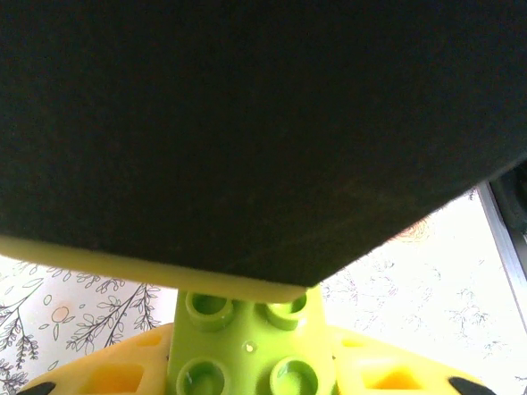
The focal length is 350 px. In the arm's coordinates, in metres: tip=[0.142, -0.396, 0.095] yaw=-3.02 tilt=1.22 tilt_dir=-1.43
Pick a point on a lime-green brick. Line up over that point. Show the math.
Lime-green brick: at (245, 357)
Spot straight below the gripper: (250, 342)
Offset right in the image: about -0.001 m
Offset up in the image: about -0.013 m
Image right, in the arm's axes = (cos(yaw), sin(yaw)) = (cos(-3.02), sin(-3.02)) = (-0.993, -0.121)
Image up, in the arm's axes = (-sin(yaw), cos(yaw)) = (0.121, -0.993)
Move = offset right * image right + offset up * image up = -0.001 * (-0.993, -0.121) + (-0.013) * (0.121, -0.993) = (-0.001, 0.013) m
Target = tip + move = (0.142, -0.396) + (-0.001, 0.013) = (0.141, -0.383) m
Distance to move = sqrt((-0.001)^2 + 0.013^2) = 0.013 m
Lined up to begin with (within 0.02 m)? 0.013 < 0.02, so yes
